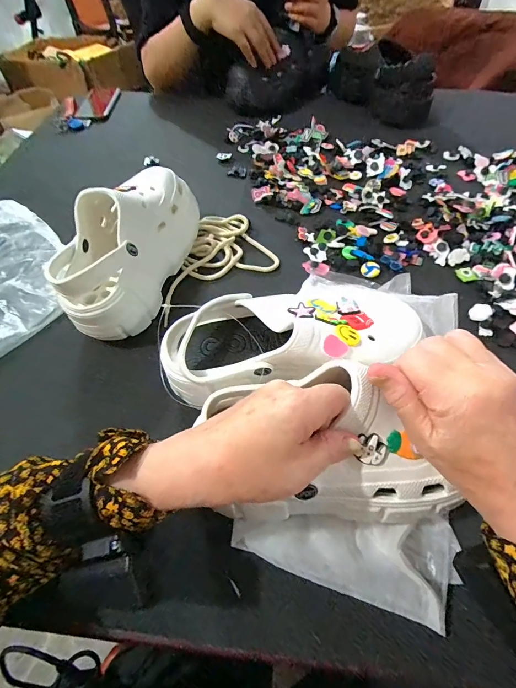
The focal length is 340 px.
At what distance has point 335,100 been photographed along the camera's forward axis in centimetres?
74.4

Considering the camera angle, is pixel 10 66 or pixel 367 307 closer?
pixel 367 307

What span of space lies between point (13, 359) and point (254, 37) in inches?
28.23

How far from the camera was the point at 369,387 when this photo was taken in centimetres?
23.1

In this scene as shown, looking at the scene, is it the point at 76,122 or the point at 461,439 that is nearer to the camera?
the point at 461,439

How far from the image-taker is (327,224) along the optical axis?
1.667 ft

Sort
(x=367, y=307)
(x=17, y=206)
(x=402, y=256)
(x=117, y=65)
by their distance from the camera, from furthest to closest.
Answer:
(x=117, y=65)
(x=17, y=206)
(x=402, y=256)
(x=367, y=307)

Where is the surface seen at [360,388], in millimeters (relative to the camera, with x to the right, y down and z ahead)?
(70, 30, 228)

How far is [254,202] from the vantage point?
54.4cm

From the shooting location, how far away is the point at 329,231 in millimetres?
479

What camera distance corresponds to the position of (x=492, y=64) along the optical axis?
1080 mm

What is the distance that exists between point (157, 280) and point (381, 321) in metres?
0.262

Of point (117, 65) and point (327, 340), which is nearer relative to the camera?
point (327, 340)

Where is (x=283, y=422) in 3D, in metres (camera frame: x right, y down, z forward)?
(0.015, 0.044, 0.192)

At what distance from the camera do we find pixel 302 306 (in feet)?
1.092

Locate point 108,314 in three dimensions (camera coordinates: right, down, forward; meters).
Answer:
(-0.159, -0.031, 0.357)

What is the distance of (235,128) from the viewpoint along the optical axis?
67.7cm

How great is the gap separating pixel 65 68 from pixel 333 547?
7.965ft

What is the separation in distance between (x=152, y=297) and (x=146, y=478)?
0.840 feet

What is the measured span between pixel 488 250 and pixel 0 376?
0.625 metres

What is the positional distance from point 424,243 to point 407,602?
0.413 metres

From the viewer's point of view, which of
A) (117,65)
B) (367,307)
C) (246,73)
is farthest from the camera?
(117,65)

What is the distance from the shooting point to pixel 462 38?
1.061 metres
